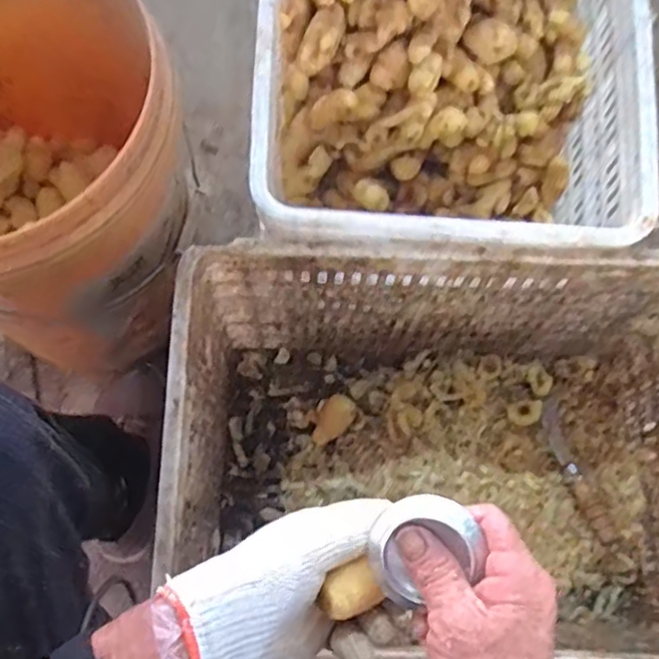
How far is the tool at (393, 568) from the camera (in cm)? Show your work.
Edge pixels: (372, 570), (476, 523)
Actual size parallel to the image plane ≈ 6.2 cm
Apparent size = √((476 - 372)² + (570 - 523)²) = 114 px
Focal length ≈ 650 px
Depth = focal length · actual size / apparent size = 650 · 6.2 / 114 = 35.4 cm
